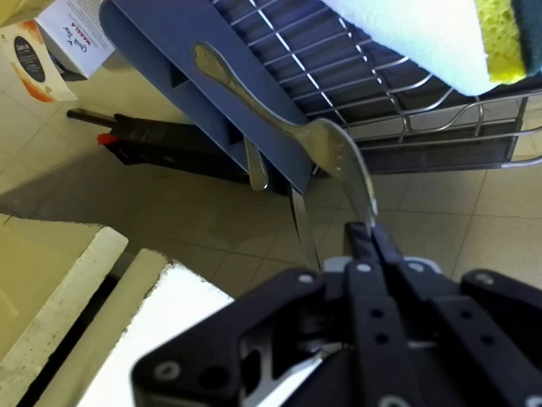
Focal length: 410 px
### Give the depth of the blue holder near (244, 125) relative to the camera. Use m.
0.476 m.

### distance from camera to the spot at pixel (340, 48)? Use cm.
44.5 cm.

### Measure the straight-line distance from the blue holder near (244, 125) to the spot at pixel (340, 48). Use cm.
13.5 cm.

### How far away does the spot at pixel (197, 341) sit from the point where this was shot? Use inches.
3.7 in.

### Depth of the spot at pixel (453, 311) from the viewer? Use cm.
9.6 cm.

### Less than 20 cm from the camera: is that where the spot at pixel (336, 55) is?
No.

